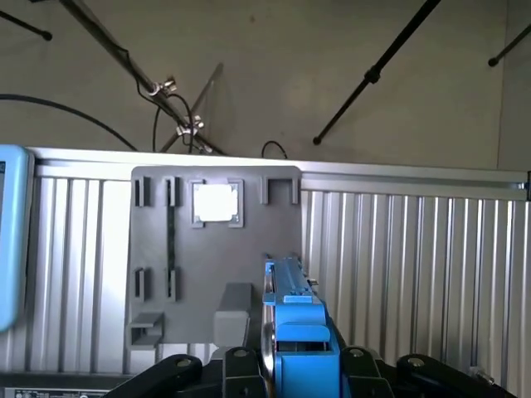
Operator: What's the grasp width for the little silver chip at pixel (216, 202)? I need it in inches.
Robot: 2.1
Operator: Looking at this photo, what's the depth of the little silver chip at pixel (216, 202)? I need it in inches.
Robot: 15.3
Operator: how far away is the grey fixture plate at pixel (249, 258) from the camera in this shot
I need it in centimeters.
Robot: 40.0
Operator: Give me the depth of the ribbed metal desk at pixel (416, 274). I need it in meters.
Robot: 0.413
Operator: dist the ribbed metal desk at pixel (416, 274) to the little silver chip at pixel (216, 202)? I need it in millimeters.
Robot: 268
